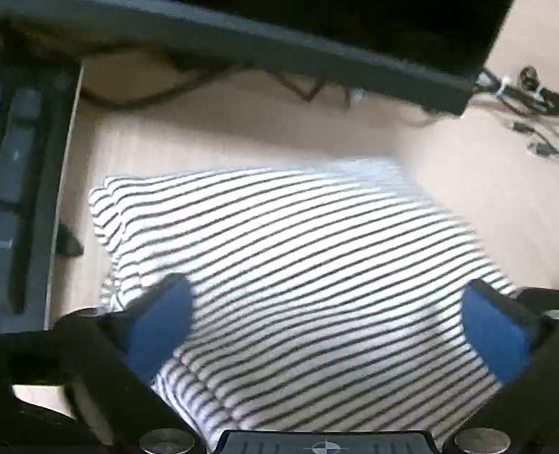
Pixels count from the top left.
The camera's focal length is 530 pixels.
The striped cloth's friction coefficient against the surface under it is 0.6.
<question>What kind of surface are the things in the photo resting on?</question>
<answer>They are resting on a light, wood-coloured desktop.</answer>
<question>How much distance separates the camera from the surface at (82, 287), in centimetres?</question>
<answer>21.3</answer>
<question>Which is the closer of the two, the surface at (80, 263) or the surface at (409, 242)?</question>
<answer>surface at (409, 242)</answer>
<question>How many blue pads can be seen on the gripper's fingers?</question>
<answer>Two.</answer>
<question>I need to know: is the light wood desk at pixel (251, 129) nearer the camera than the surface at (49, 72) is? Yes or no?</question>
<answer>No</answer>
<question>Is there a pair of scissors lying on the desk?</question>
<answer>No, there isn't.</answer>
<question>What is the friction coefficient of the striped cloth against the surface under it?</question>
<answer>0.6</answer>
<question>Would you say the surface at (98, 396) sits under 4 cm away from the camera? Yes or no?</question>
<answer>No</answer>
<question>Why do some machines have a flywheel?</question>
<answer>A flywheel stores energy as it spins, which helps keep the machine's speed steady.</answer>
